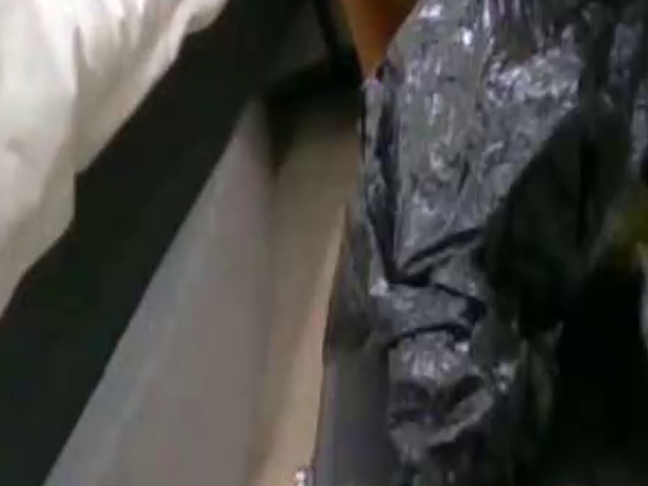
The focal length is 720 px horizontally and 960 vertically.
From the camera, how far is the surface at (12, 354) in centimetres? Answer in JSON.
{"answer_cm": 49.3}
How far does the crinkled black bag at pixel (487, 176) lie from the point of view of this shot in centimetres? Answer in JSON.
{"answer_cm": 11.1}
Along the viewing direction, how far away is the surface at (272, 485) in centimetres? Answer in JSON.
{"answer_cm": 71.9}
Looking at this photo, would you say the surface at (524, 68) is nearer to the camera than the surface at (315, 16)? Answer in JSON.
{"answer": true}
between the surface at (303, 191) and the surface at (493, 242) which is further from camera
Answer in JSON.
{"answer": "surface at (303, 191)"}
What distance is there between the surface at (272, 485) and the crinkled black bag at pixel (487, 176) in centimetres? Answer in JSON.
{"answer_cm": 64.2}
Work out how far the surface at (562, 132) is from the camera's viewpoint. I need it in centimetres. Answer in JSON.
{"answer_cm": 11.0}
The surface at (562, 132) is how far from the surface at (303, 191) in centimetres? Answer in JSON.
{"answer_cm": 105.1}
